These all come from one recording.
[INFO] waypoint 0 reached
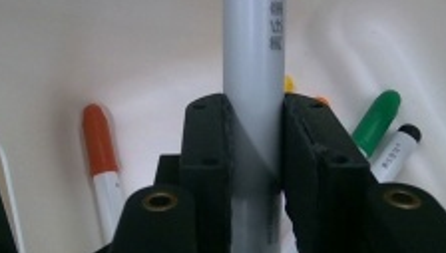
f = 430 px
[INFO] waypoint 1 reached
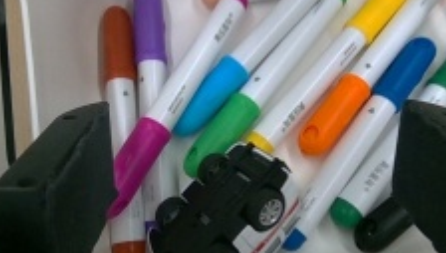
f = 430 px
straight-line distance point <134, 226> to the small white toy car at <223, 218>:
4.4 cm
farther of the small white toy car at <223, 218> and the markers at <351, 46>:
The markers
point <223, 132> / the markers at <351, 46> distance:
8.5 cm
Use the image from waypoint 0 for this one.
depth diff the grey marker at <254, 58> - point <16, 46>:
-10.3 cm
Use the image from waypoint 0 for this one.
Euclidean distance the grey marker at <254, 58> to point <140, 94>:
19.3 cm
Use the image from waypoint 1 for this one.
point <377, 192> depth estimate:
21.4 cm
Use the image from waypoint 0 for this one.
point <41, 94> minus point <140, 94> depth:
-4.5 cm
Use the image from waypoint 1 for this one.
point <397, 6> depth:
23.8 cm
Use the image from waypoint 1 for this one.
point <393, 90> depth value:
22.3 cm
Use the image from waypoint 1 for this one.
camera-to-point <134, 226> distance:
20.3 cm
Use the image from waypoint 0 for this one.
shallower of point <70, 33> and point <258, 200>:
Point <258, 200>
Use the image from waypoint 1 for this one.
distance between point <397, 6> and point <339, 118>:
7.5 cm
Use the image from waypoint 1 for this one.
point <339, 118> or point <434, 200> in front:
Point <434, 200>
